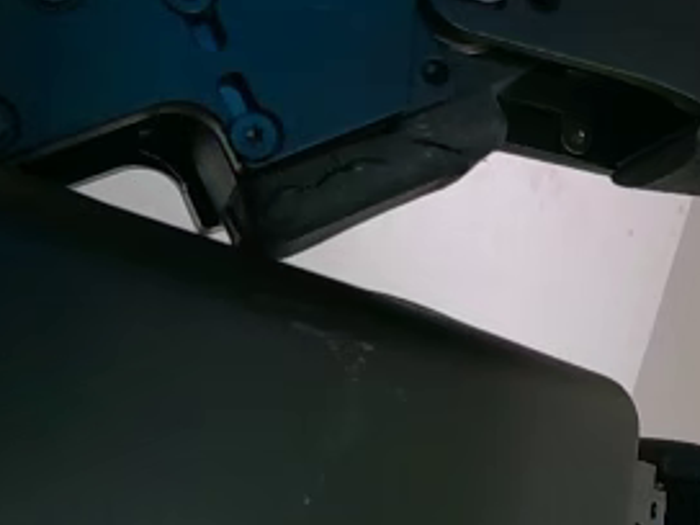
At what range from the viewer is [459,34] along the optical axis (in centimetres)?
8.6

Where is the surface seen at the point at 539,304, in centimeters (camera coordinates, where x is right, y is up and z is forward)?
(10.6, -2.4, 56.6)

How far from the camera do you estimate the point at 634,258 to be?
681mm

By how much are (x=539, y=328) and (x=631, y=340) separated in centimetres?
16.9

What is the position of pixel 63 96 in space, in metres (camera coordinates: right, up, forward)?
(-0.021, 0.013, 0.079)

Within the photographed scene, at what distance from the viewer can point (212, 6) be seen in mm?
82

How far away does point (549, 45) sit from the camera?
3.42 inches

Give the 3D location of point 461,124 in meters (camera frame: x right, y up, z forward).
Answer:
(0.010, 0.012, 0.089)

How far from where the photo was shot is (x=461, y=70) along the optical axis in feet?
0.288

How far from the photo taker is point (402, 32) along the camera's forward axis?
8.6cm

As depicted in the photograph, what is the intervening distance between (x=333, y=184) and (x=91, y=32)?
0.022 metres

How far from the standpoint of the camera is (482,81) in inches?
3.47

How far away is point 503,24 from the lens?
8.6 cm

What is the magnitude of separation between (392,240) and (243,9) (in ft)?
1.145

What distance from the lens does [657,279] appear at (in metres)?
0.728
